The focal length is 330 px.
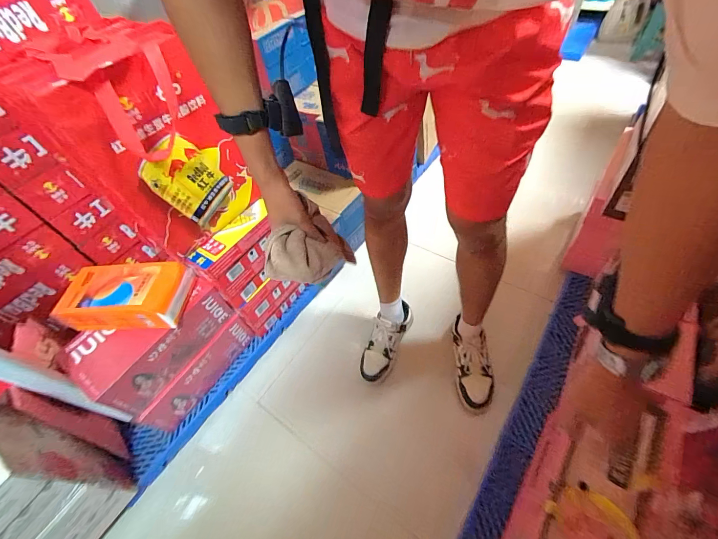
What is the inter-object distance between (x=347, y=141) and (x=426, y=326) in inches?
26.74

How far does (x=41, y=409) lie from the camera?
2.474 feet

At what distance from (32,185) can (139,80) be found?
506mm

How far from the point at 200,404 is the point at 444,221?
0.96 m

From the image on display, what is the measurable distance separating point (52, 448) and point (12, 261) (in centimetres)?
48.1

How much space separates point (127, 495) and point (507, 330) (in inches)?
54.72

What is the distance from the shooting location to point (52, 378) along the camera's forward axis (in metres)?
0.78

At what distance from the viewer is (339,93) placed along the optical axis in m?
0.56

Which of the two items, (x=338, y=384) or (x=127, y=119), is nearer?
(x=127, y=119)

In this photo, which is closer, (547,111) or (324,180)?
(547,111)

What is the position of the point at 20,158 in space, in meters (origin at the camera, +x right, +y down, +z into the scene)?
(-0.806, -0.263, 0.781)

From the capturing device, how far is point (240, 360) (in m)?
1.09

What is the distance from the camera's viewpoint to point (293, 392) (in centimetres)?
108.3

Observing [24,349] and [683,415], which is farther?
[24,349]

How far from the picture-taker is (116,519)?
866 mm

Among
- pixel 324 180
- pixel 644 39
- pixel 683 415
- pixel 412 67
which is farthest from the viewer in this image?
pixel 644 39

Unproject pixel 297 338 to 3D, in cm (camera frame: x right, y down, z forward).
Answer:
(-21.9, 24.7, 117.0)

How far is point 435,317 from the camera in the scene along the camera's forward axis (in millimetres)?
1088

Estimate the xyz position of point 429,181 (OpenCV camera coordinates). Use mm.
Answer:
(223, -279, 1040)

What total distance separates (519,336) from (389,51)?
1262 millimetres

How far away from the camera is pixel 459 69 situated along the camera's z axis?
0.45 m

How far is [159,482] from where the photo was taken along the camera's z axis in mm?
953

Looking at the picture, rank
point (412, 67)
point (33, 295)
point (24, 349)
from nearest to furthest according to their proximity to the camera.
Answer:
point (412, 67) < point (24, 349) < point (33, 295)
